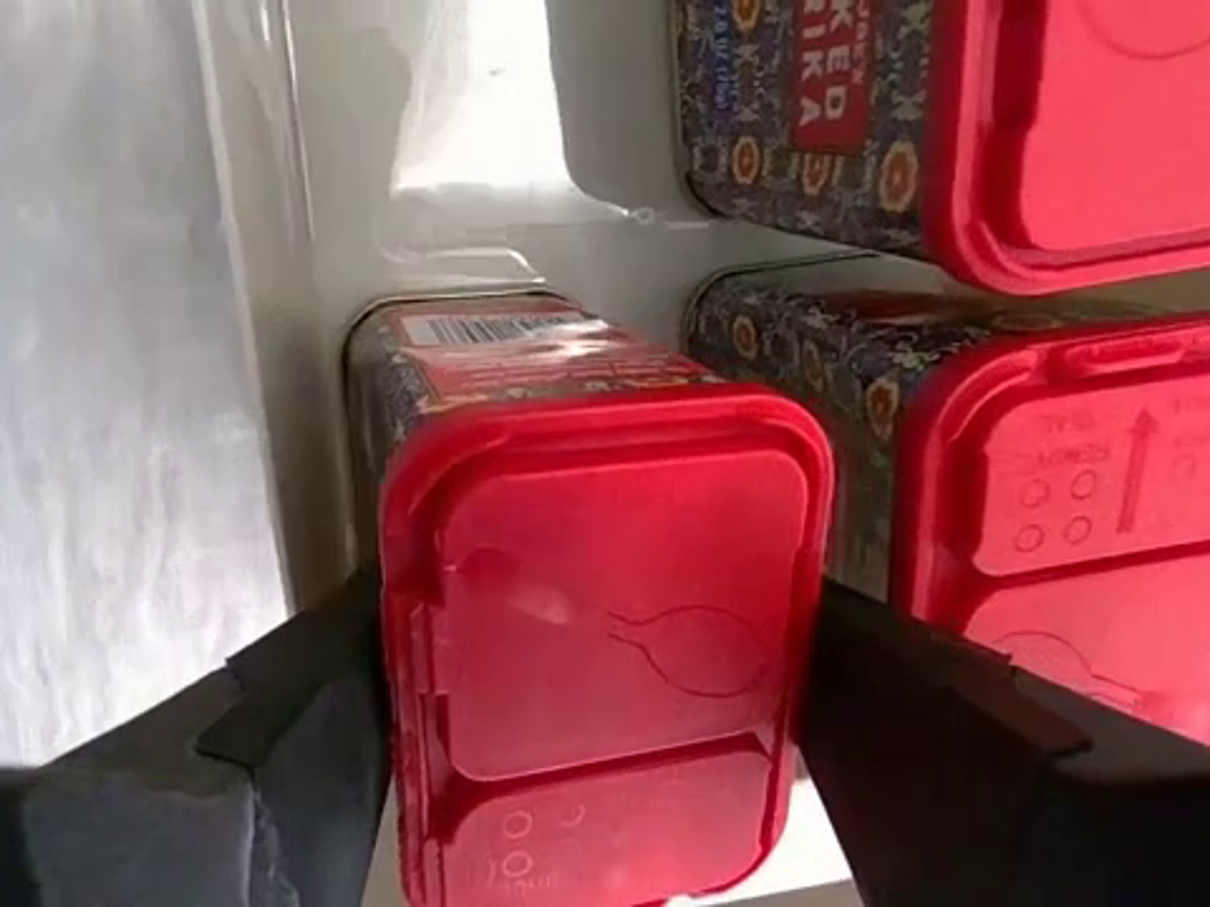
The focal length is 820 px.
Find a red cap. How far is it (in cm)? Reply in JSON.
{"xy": [1120, 134], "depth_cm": 7.7}
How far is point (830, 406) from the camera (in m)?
0.11
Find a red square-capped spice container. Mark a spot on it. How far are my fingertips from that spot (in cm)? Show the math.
Where the fingertips would meet: pixel (594, 599), depth ≈ 10.9 cm
Red square-capped spice container: pixel (611, 482), depth ≈ 7.6 cm
Forward = object depth − fingertip depth = 7.6 − 10.9 = -3.3 cm
Right of the fingertips ≈ -0.2 cm
Down from the fingertips ≈ -1.6 cm
Total distance = √(forward² + right² + down²) = √((-3.3)² + (-0.2)² + (-1.6)²) = 3.7 cm
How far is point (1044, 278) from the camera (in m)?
0.09
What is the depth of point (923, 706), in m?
0.07
